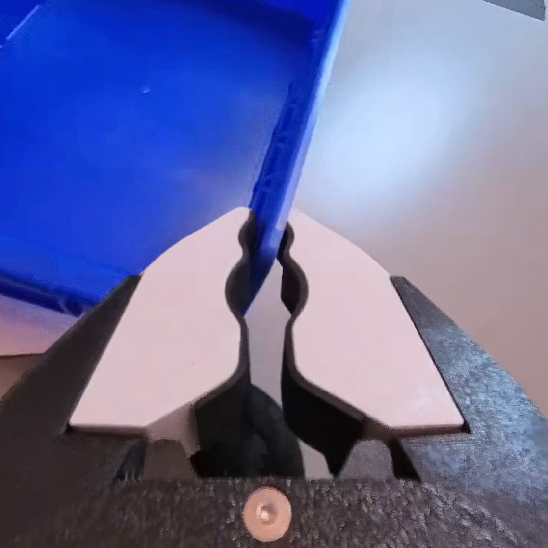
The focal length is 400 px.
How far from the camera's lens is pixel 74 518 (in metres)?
0.052

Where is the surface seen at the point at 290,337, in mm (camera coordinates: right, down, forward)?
(3, 12, 81)

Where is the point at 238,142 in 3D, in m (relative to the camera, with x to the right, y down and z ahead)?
(-0.022, -0.086, 0.246)

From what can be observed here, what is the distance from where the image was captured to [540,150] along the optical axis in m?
0.301

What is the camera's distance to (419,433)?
0.066 metres

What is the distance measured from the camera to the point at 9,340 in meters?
0.185

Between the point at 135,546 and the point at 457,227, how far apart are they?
0.847 feet

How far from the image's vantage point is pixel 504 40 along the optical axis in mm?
347

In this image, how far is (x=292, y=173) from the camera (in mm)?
127

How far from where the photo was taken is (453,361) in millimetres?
77

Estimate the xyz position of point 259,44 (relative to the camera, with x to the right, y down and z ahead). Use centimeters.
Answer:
(-1.0, -17.2, 27.7)

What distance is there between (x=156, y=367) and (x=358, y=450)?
0.038m

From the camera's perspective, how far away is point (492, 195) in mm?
275

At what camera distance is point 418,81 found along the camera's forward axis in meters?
0.305
